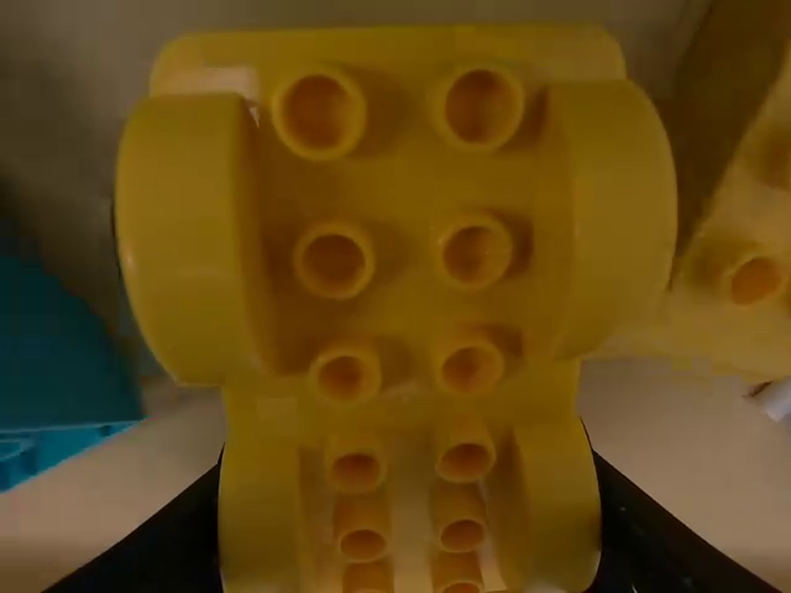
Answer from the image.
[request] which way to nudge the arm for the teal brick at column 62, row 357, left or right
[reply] left
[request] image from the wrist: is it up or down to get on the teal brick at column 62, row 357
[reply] up
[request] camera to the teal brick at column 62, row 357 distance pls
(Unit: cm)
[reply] 7.2 cm
